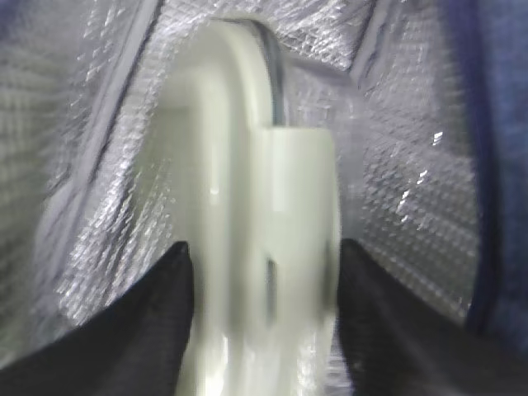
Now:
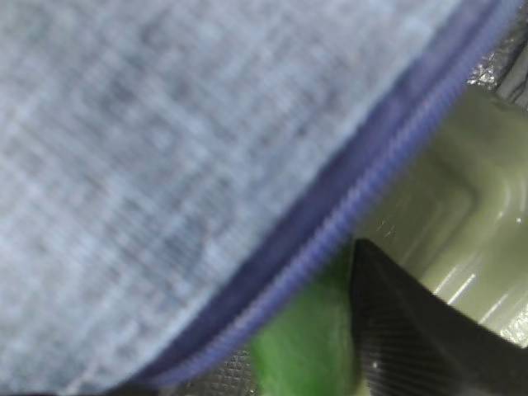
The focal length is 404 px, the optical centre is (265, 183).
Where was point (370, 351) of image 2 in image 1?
on the gripper
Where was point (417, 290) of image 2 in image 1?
on the gripper
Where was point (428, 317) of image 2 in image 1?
on the gripper
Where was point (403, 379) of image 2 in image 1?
on the gripper
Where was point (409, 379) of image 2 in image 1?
on the gripper
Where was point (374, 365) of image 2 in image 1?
on the gripper
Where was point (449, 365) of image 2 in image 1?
on the gripper
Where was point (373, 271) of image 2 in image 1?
on the gripper
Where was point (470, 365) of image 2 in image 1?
on the gripper
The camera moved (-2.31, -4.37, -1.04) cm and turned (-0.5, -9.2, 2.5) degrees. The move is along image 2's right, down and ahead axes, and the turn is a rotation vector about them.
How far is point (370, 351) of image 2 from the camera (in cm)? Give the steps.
Match in image 1: it moves with the camera, so can't triangulate
Depth by eye ≈ 9.9 cm
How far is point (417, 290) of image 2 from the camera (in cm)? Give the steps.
Match in image 1: it moves with the camera, so can't triangulate
Depth by eye ≈ 8.9 cm
